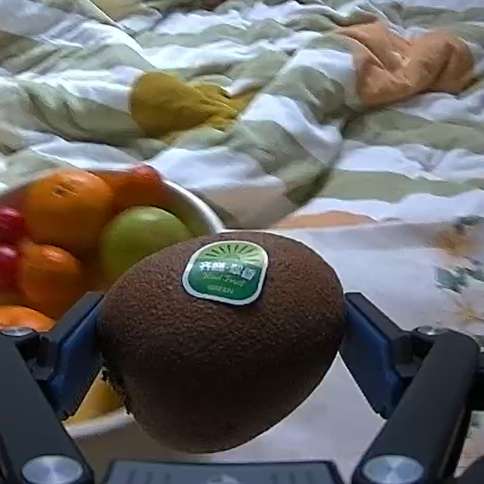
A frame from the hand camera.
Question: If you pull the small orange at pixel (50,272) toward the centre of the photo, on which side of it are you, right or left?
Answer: right

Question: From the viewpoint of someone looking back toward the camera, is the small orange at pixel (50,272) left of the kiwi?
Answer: no

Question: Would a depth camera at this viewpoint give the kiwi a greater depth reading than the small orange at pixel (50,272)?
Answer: no

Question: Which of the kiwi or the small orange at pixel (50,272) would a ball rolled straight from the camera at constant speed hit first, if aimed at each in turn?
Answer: the kiwi

